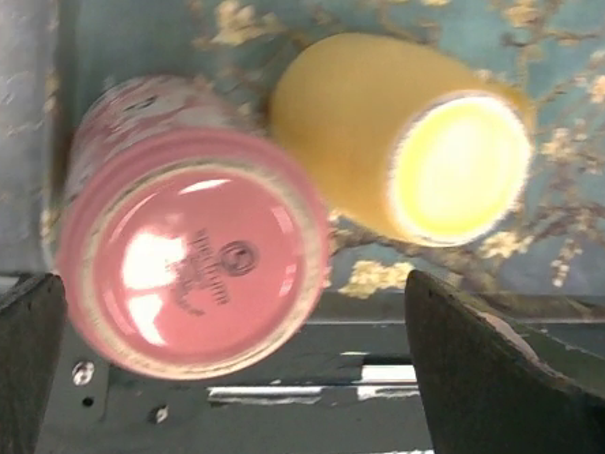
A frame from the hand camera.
(1) The surface at 420,162 — depth, in centimetres? A rough figure will do. Number only.
Solution: 20
(2) Which is nearer in depth, the surface at 190,363 or the surface at 596,102?
Solution: surface at 190,363
(3) For this image, is the surface at 124,222 less than 10 centimetres away from the camera?
Solution: no
(4) Relative to the camera, is the surface at 526,207 farther off than the surface at 305,68?
Solution: yes
(5) Estimate the camera's range to the surface at 150,203. I need it in centimetres. A rough figure will do. Number only.
Solution: 16
